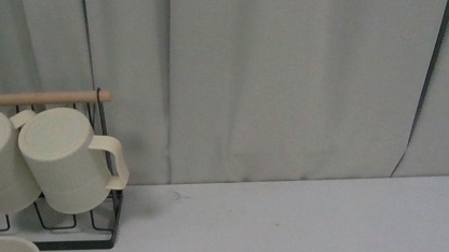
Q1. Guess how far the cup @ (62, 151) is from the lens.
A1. 43 cm

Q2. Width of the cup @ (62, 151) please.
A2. 8 cm

